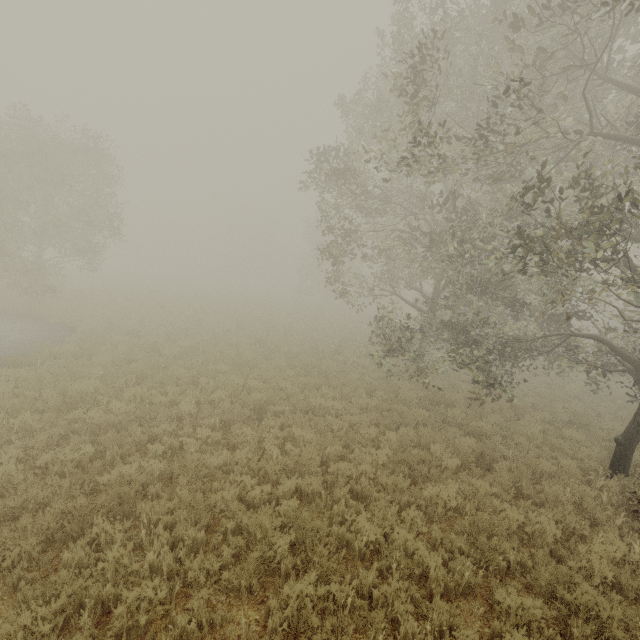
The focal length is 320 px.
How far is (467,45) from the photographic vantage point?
1184 cm

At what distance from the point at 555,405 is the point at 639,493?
675 centimetres

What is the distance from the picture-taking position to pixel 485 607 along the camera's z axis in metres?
4.97

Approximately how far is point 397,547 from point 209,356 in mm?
10779

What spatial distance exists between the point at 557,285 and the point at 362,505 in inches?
259

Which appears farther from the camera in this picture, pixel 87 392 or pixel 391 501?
pixel 87 392

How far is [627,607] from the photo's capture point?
496 centimetres

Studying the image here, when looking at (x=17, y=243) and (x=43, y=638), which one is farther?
(x=17, y=243)

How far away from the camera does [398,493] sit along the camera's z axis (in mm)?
6734

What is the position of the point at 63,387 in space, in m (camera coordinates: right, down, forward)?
(-7.40, 1.95, 9.23)

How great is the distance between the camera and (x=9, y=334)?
14719 mm

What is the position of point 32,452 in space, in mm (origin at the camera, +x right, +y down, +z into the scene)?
(-5907, 2722, 6574)

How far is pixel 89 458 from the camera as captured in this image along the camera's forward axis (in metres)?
7.06

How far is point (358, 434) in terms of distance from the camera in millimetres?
8820

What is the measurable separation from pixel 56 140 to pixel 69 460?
22568 mm

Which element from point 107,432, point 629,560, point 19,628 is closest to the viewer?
point 19,628

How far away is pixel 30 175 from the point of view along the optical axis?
18766 mm

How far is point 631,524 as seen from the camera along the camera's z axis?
22.4ft

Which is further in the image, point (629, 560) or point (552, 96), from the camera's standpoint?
point (552, 96)

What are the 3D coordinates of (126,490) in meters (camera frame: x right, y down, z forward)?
(-3.33, 2.93, 5.50)

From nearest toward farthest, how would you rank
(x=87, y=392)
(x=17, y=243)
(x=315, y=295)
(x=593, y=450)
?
1. (x=87, y=392)
2. (x=593, y=450)
3. (x=17, y=243)
4. (x=315, y=295)
